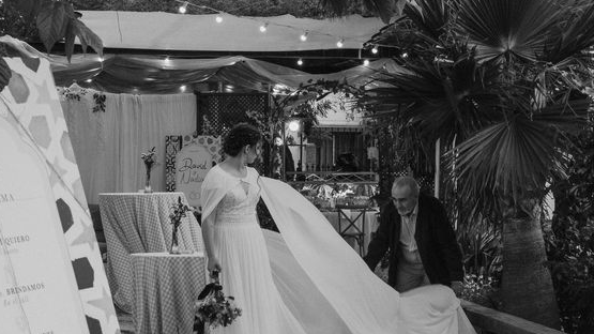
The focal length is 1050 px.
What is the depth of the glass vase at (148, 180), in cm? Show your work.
Opposite edges: (148, 165), (148, 192)
Actual size ~ 33.6 cm
Size in the image = 192 - 165 = 27 px
Distance from the camera = focal length * actual size / size in the image = 1050 * 33.6 / 27 = 1306.7 cm
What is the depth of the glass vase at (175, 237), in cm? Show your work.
Opposite edges: (175, 224), (175, 254)
Actual size ~ 27.6 cm
Size in the image = 254 - 224 = 30 px
Distance from the camera = focal length * actual size / size in the image = 1050 * 27.6 / 30 = 966.0 cm
